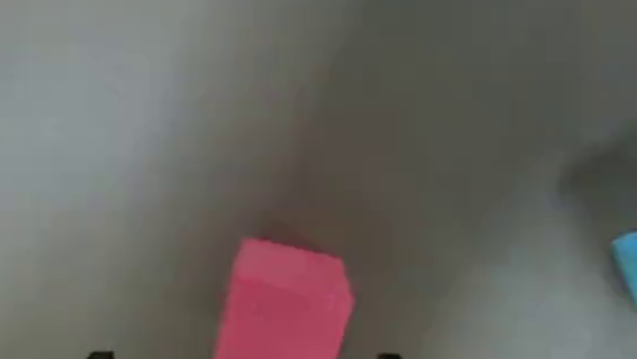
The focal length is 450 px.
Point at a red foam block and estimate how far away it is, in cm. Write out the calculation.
Pixel: (289, 302)
Endpoints: (225, 308), (343, 335)
Size in the image = sqrt((343 - 225)^2 + (335 - 308)^2) = 121 px
Actual size ≈ 5.7 cm
Depth = focal length * actual size / size in the image = 450 * 5.7 / 121 = 21.2 cm
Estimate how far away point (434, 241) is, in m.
0.253
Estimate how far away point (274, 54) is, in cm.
23.3
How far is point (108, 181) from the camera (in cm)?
25.4
